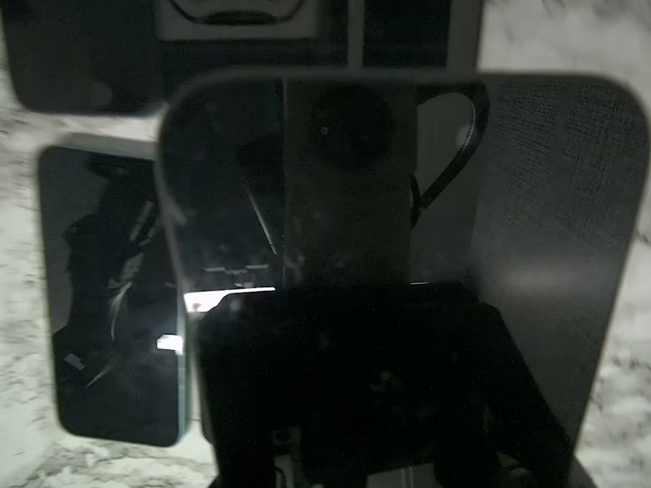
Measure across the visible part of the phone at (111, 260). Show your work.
Real size ≈ 15.4 cm
Edge pixels: (101, 139), (127, 441)
Apparent size = √((127 − 101)² + (441 − 139)²) = 303 px
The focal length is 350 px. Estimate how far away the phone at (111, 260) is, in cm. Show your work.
Depth = focal length × real size / apparent size = 350 × 15.4 / 303 = 17.8 cm
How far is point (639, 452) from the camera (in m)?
0.204
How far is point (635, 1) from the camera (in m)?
0.158
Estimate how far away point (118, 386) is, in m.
0.188
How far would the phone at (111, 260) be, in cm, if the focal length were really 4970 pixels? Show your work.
Depth = focal length × real size / apparent size = 4970 × 15.4 / 303 = 252.6 cm
